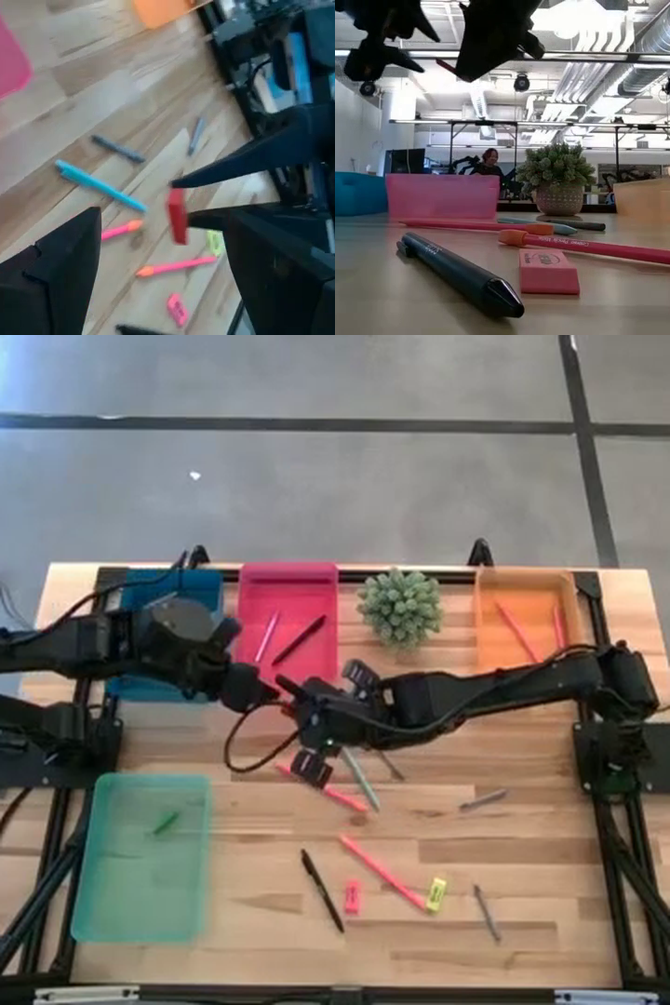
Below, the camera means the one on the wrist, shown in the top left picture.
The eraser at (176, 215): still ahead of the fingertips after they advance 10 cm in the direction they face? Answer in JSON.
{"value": false}
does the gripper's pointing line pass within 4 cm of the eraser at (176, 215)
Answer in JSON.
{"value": true}
